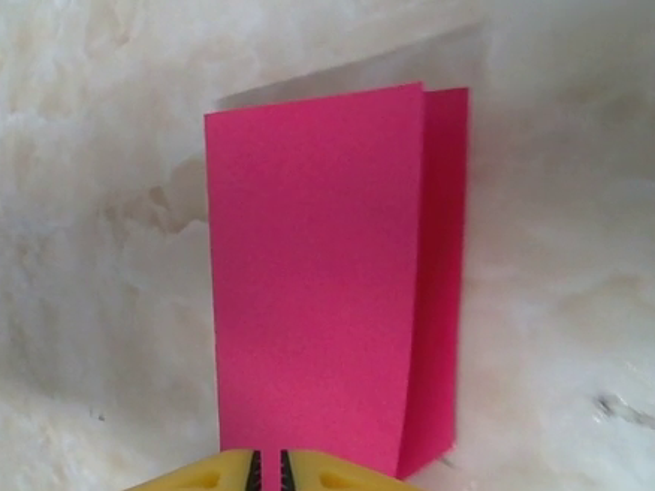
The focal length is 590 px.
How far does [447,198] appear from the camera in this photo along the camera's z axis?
154 millimetres

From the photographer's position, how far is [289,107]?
166 millimetres

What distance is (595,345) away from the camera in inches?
5.65

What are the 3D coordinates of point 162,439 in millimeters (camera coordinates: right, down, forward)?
(-73, 85, 251)

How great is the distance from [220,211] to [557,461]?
0.391 feet

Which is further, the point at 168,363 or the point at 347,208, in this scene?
the point at 168,363

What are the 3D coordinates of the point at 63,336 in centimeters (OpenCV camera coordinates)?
(-14.0, 4.8, 29.8)

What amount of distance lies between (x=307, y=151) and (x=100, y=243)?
0.147 metres

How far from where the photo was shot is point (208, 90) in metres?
0.216

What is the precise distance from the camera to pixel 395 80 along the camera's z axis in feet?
0.555

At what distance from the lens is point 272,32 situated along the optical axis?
0.195 m

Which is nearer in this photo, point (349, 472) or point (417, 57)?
point (349, 472)

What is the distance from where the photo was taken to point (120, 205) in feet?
0.842

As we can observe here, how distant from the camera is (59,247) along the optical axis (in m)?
0.294

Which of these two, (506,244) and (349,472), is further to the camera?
(506,244)

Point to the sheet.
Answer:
[311, 279]

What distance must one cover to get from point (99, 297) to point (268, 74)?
14.3 cm

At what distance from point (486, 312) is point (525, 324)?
1.0cm
